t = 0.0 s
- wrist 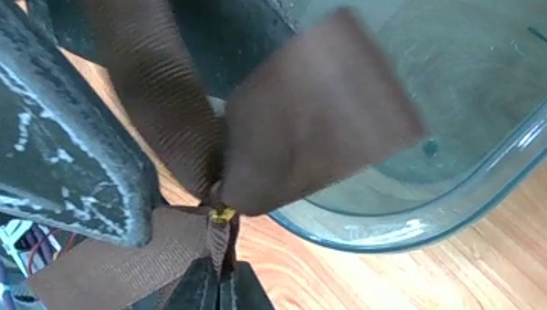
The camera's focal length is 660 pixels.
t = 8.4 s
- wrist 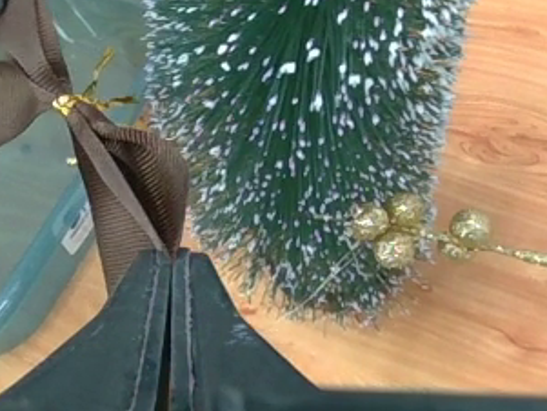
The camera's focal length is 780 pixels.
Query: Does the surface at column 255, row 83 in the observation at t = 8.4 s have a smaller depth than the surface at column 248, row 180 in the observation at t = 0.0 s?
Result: no
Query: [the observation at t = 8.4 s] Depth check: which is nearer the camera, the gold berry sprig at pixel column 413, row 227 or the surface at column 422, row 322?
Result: the gold berry sprig at pixel column 413, row 227
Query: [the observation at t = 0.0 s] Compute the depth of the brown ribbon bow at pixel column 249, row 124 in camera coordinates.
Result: approximately 11.8 centimetres
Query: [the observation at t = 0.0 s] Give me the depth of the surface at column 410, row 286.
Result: approximately 34.9 centimetres
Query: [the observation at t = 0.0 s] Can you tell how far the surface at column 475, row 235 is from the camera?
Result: approximately 33.8 centimetres
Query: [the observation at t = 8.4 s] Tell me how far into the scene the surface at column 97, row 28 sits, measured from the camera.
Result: approximately 62.1 centimetres
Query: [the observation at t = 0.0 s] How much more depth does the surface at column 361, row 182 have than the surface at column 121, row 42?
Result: approximately 23.7 centimetres
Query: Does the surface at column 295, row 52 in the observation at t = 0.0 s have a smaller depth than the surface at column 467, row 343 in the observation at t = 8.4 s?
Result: yes
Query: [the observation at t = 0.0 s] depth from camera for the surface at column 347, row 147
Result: approximately 11.6 centimetres
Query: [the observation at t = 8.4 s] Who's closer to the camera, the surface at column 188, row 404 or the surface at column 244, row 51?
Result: the surface at column 188, row 404
